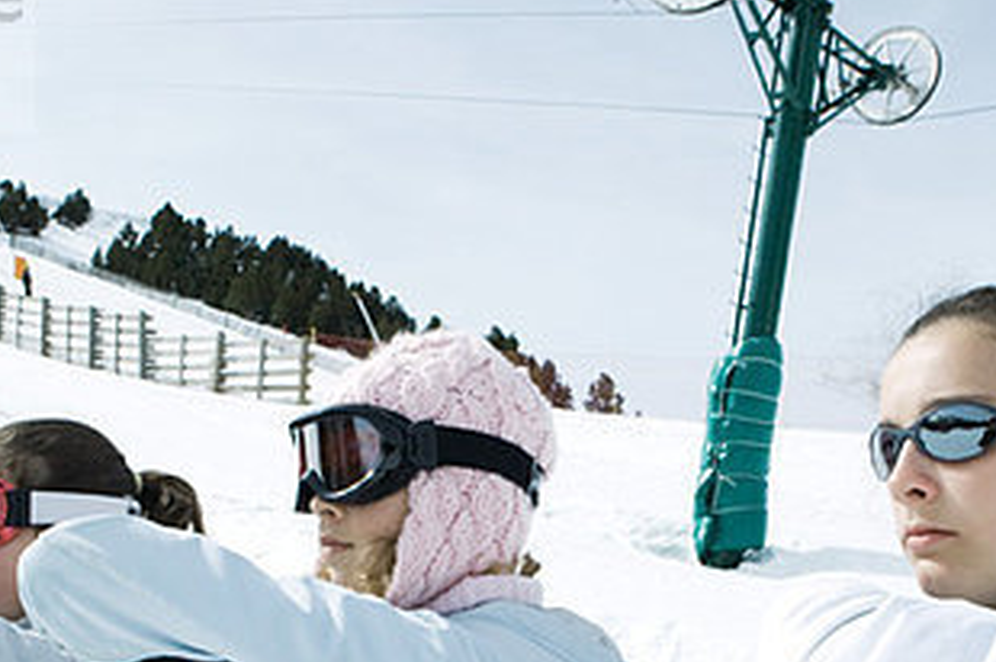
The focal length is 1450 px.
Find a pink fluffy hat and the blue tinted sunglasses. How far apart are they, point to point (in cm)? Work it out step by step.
Pink fluffy hat: pixel (448, 493), depth ≈ 132.4 cm
Blue tinted sunglasses: pixel (952, 432), depth ≈ 116.0 cm
Gap in the image plane ≈ 41.5 cm
Depth gap = 132.4 − 116.0 = 16.4 cm
Straight-line distance = √(gap in the image plane² + depth gap²) = √(41.5² + 16.4²) = 44.6 cm
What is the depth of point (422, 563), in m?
1.316
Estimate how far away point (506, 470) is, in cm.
135.9
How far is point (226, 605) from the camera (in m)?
1.060
